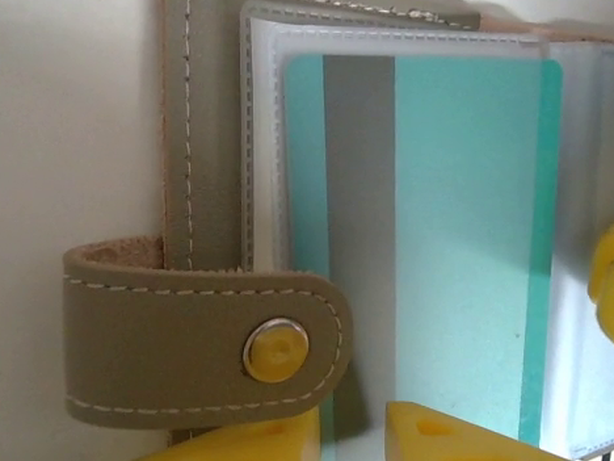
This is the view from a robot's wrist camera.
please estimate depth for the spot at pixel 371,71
Somewhere near 8.4 cm.
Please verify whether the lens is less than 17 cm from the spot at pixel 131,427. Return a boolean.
True
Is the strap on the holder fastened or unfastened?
Unfastened
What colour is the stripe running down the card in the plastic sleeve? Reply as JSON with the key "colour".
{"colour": "grey"}
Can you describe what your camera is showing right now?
I can see a grey-brown leather-look holder with pale stitching and a strap with a round metal snap, lying on a pale surface. Inside its clear plastic sleeve is a teal card with a grey stripe down it. Parts of yellow gripper fingers show at the bottom of the view.
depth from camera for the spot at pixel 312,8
I'd say 8.5 cm.
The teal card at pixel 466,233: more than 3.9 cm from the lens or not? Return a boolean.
True
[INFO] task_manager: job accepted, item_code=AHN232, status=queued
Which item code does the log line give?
The item code in the log line is AHN232.
